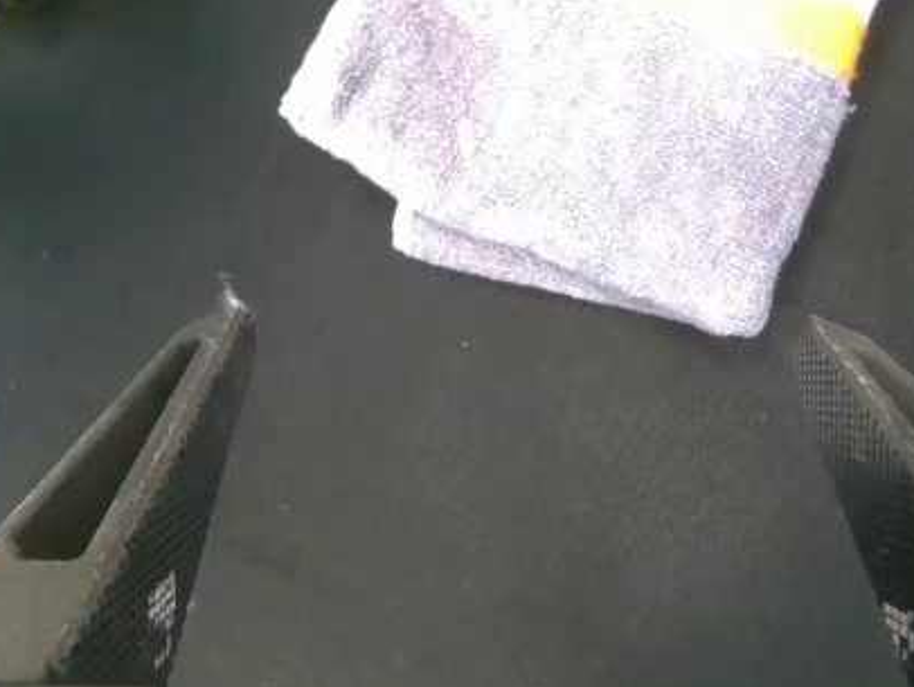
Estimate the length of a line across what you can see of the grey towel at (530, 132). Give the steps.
Physical span ≈ 16.8 cm
Opposite edges: (303, 63), (803, 216)
Span in pixels = √((803 - 303)² + (216 - 63)²) = 523 px
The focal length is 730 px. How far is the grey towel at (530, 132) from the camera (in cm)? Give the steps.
Depth = focal length × physical span / span in pixels = 730 × 16.8 / 523 = 23.4 cm
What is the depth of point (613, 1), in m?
0.237
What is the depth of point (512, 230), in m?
0.241
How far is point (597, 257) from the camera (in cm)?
23.9
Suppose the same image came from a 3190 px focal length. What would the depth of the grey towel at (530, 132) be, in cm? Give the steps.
Depth = focal length × physical span / span in pixels = 3190 × 16.8 / 523 = 102.5 cm
